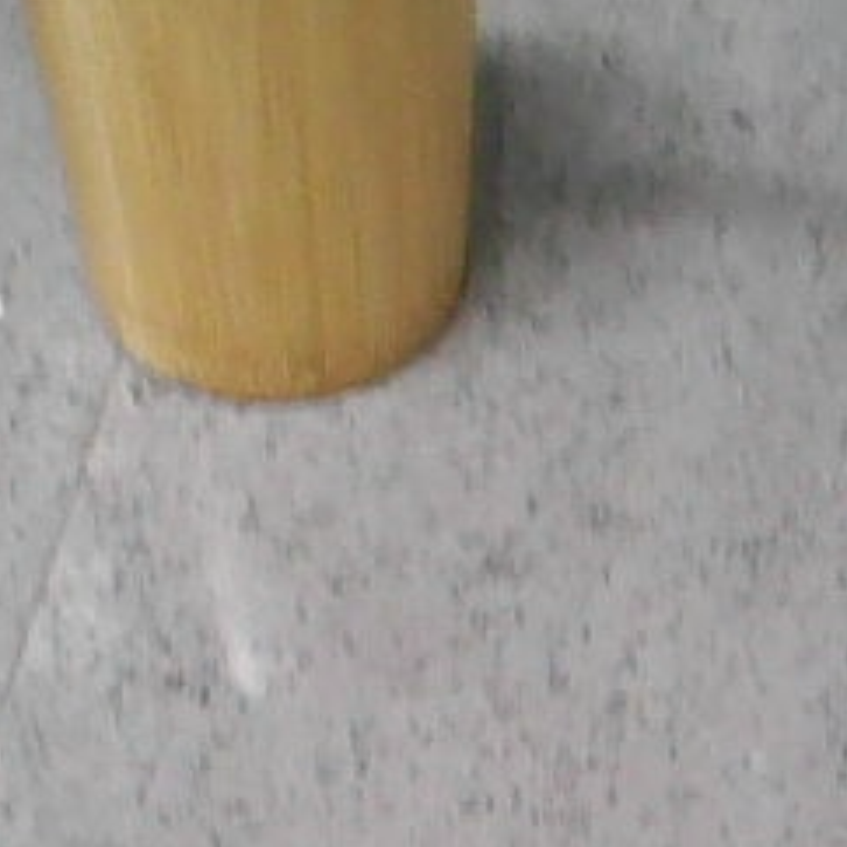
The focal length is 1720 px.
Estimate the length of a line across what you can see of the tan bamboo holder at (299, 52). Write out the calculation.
Actual span ≈ 7.6 cm
Opposite edges: (36, 52), (474, 52)
Span in the image = 474 - 36 = 438 px
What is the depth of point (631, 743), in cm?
30.6
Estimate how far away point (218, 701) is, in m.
0.309
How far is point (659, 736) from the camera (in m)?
0.307
